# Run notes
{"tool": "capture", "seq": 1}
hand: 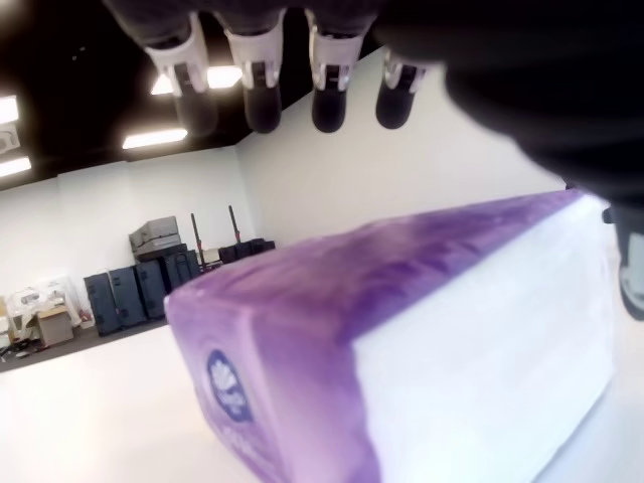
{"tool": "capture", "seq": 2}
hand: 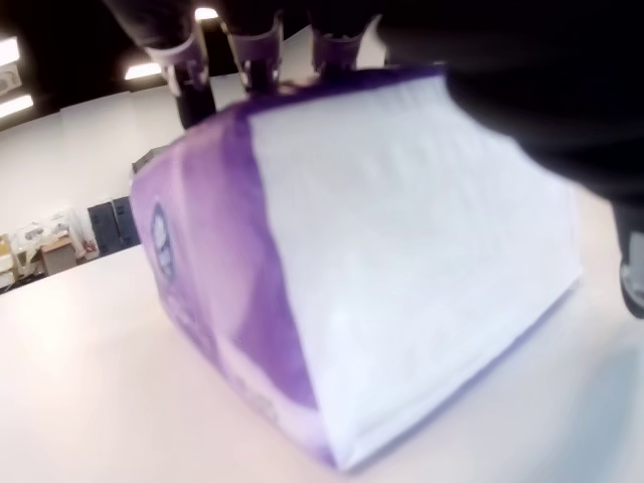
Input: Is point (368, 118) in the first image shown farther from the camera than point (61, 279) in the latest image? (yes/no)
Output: yes
